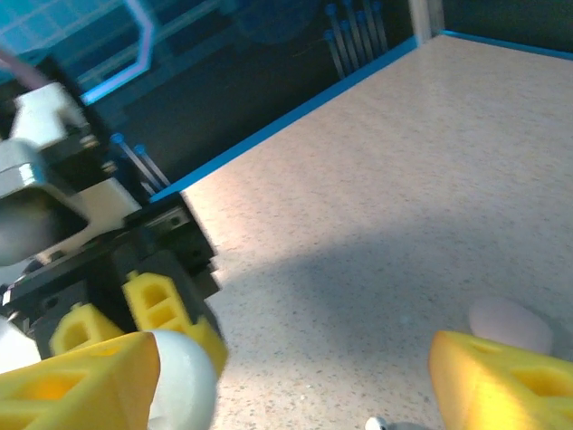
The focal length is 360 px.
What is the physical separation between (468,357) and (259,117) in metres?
0.71

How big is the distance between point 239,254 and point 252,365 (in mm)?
164

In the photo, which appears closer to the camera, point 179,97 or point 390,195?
point 390,195

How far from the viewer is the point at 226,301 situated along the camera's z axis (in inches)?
17.36

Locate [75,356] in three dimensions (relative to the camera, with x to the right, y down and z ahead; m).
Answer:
(-0.046, 0.031, 0.076)

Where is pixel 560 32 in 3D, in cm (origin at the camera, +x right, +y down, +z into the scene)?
(41.2, -27.4, 52.9)

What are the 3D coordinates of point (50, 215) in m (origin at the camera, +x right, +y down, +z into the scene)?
(-0.089, 0.000, 0.132)

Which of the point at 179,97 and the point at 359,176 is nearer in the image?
the point at 359,176

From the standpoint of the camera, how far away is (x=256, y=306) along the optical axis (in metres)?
0.42

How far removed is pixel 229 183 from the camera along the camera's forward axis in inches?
24.84

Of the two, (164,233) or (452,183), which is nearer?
(164,233)

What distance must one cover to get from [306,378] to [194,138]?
524 mm

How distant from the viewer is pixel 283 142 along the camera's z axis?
65.2cm

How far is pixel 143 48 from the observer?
1.941 ft

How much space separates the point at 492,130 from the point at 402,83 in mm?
219

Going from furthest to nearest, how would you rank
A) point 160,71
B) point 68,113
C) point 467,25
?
point 467,25 > point 160,71 > point 68,113

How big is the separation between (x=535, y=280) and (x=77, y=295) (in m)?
0.35

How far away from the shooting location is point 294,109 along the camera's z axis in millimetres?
743

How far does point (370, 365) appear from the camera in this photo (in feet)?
1.05

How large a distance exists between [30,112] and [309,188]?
41.3 cm

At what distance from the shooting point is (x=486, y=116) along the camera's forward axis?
19.14 inches

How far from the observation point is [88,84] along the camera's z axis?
58.9 cm

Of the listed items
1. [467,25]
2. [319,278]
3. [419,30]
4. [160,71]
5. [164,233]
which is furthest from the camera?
[419,30]
